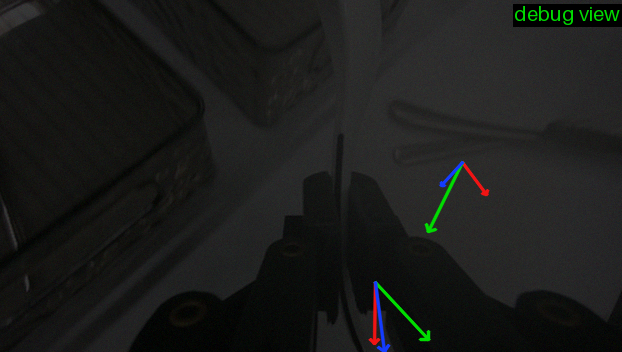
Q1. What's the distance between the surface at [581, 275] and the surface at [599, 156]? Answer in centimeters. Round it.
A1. My estimate is 10 cm.

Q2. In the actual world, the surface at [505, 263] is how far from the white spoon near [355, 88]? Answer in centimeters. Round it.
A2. Close to 19 cm.

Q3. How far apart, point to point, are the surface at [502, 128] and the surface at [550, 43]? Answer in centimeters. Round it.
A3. Around 12 cm.

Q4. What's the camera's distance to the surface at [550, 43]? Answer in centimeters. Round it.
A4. Close to 28 cm.

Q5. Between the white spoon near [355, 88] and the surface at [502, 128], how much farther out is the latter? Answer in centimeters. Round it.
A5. The surface at [502, 128] is farther by 14 cm.

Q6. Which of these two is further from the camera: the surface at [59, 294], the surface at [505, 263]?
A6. The surface at [505, 263] sits farther back.

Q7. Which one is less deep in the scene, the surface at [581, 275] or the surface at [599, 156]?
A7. The surface at [581, 275] is closest.

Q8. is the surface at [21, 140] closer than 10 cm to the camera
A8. No.

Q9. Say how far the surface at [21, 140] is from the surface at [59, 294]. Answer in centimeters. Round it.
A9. Close to 10 cm.

